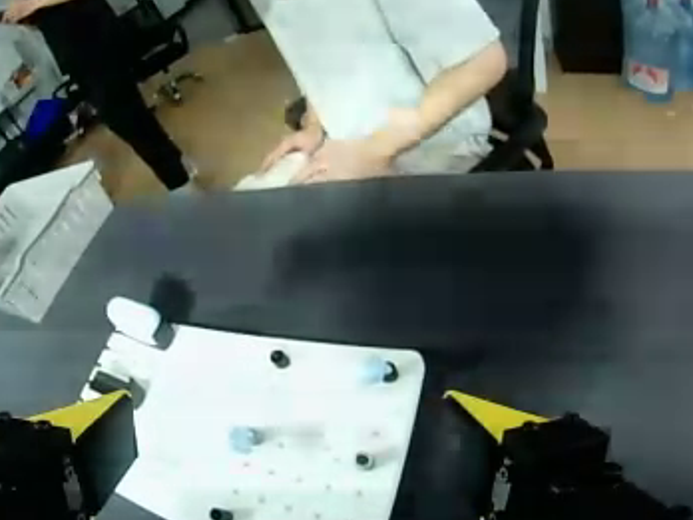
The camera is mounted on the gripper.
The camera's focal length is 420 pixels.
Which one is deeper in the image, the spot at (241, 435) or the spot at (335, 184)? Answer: The spot at (335, 184).
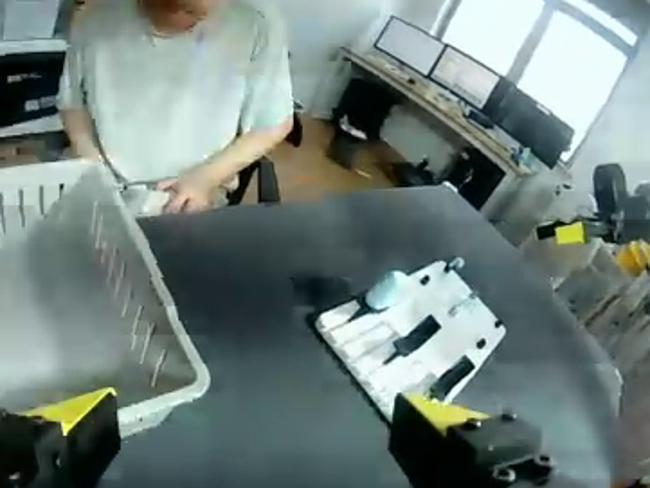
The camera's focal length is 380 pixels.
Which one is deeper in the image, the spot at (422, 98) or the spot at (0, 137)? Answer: The spot at (422, 98).
